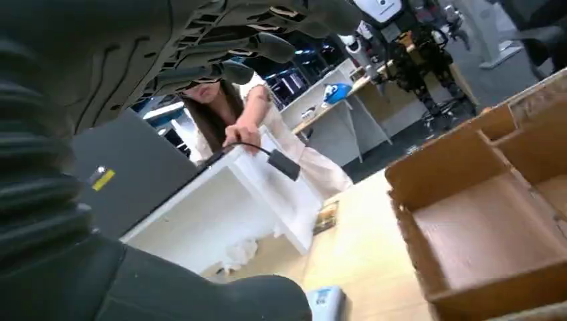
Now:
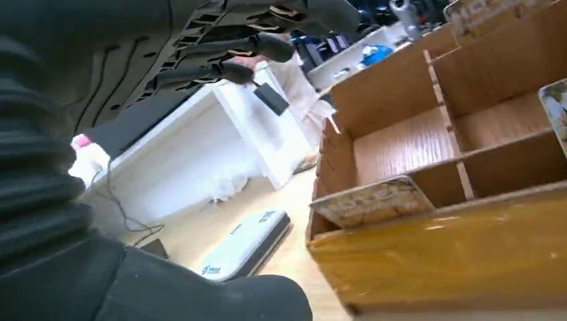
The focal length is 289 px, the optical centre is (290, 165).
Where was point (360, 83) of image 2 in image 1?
[415, 163]
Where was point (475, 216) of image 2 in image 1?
out of view
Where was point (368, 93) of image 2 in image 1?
[424, 170]
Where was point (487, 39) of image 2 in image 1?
[547, 123]
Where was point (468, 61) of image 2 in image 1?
[530, 142]
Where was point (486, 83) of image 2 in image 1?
[549, 159]
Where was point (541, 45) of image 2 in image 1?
out of view
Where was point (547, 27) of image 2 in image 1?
out of view
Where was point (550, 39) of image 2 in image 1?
out of view
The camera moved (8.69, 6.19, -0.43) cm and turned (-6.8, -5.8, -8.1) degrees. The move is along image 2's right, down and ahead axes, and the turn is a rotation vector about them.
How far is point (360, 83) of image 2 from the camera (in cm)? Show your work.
Same point in image 1: (415, 163)
Lens distortion: small
Corrected for the turn = (415, 163) rotated by (6.8, 5.8, 8.1) degrees = (453, 148)
Disparity in x = 453 - 360 = 93 px
Pixels from centre = 453 - 290 = 163 px
Depth = (focal length × move right - pixels from centre × move ahead) / disparity = (289 × 8.69 - 163 × (-0.43)) / 93 = (2511.41 - (-70.09)) / 93 = 2581.5 / 93 = 27.8 cm
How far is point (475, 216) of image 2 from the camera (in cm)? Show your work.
Same point in image 1: out of view, so can't triangulate
Depth by eye ≈ 13.8 cm
